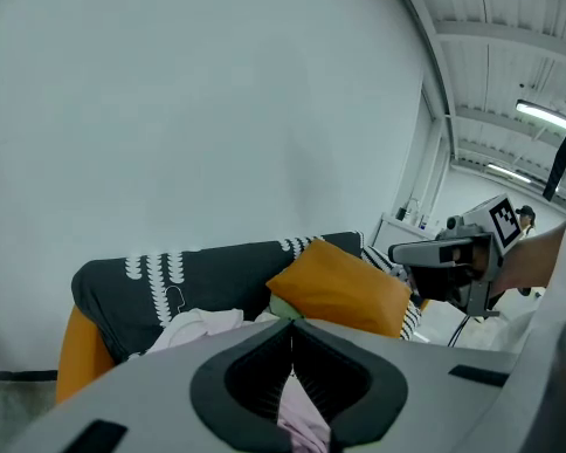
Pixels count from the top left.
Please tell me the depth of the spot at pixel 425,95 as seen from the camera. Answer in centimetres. 154.7cm from the camera.
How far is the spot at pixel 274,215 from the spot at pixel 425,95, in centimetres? Close to 249.6cm.
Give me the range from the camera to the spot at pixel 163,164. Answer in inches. Depth: 18.7in.
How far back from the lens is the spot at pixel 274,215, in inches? I'd estimate 31.8in.
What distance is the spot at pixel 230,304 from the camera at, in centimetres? Its depth is about 66.3cm.
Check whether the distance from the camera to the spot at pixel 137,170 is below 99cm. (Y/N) Y
